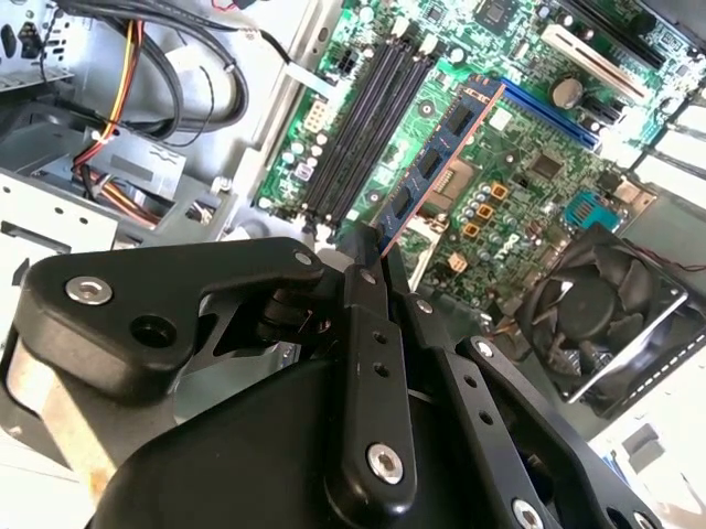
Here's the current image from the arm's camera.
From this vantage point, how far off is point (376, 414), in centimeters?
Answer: 7.0 centimeters
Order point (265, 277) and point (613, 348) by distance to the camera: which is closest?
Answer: Point (265, 277)
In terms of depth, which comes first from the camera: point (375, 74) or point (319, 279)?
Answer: Point (319, 279)
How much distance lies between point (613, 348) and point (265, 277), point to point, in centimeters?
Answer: 23.2 centimeters
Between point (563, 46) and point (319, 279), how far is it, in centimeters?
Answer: 26.4 centimeters
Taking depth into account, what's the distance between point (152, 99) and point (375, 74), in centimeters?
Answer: 15.8 centimeters
